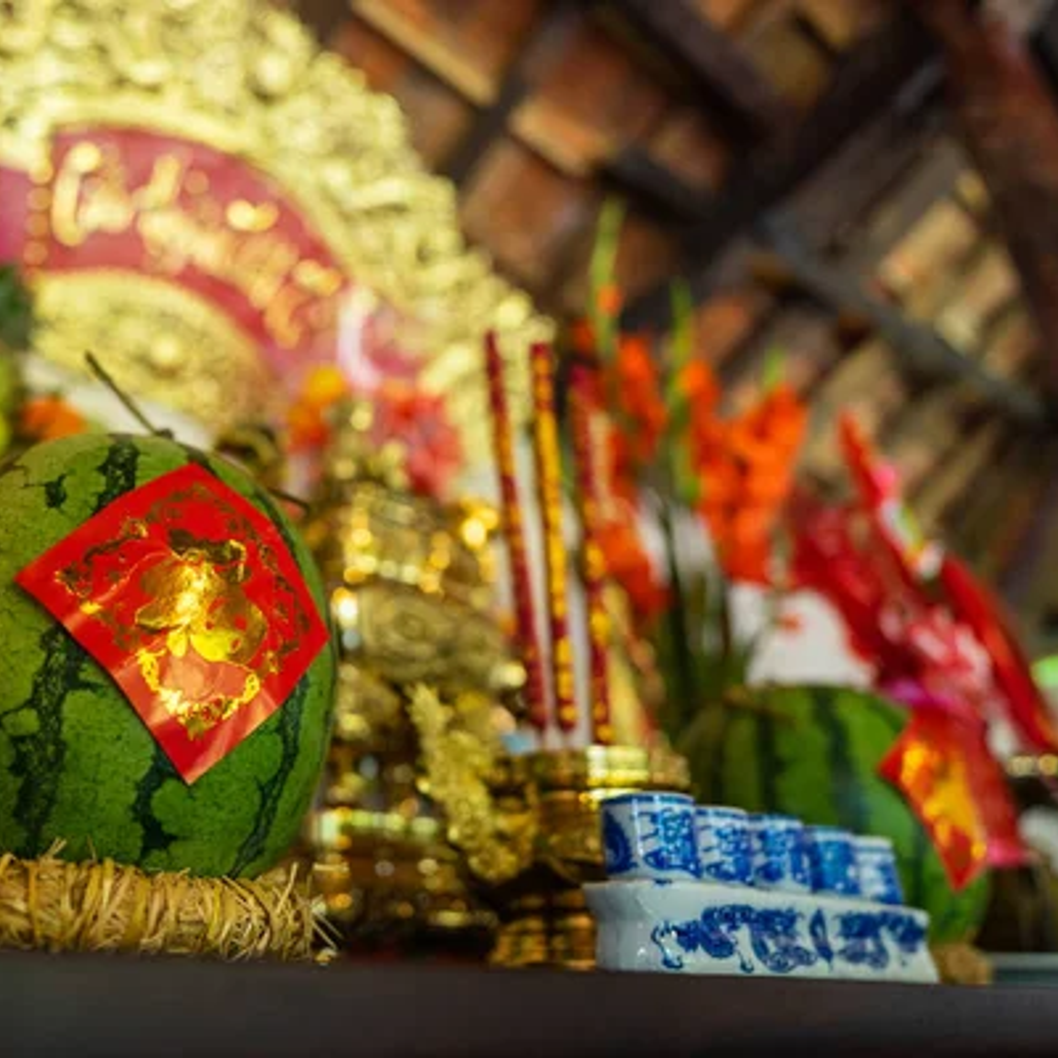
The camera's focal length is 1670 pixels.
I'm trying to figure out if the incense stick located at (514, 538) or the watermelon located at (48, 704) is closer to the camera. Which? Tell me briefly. It's the watermelon.
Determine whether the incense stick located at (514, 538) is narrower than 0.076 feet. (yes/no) Yes.
